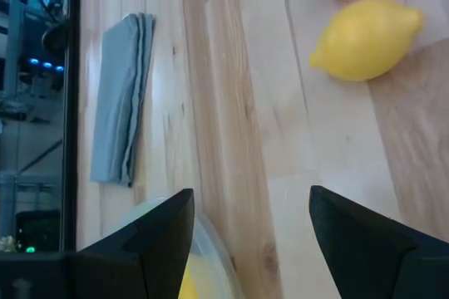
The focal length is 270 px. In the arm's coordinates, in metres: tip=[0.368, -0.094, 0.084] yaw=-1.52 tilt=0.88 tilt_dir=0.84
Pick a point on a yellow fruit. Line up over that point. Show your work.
Yellow fruit: at (366, 41)
Going straight down, the gripper lands at: (335, 203)
Error right in the image ≈ 0.039 m
Error up in the image ≈ 0.084 m
Image right, in the arm's axes = (cos(yaw), sin(yaw)) = (cos(-1.52), sin(-1.52)) = (0.051, -0.999)
Image up, in the arm's axes = (-sin(yaw), cos(yaw)) = (0.999, 0.051)
Move = error right * image right + error up * image up = 0.039 * (0.051, -0.999) + 0.084 * (0.999, 0.051) = (0.086, -0.035) m
Goal = tip + move = (0.368, -0.094) + (0.086, -0.035) = (0.454, -0.129) m
Length of the move = sqrt(0.086^2 + (-0.035)^2) = 0.093 m
Already lined up (within 0.02 m)? 0.093 >= 0.02, so no
